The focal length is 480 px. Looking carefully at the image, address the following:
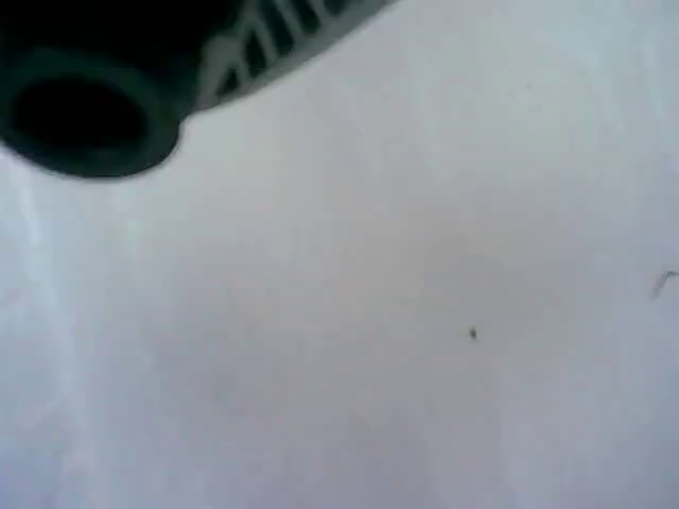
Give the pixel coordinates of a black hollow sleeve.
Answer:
(86,111)

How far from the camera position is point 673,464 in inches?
7.82
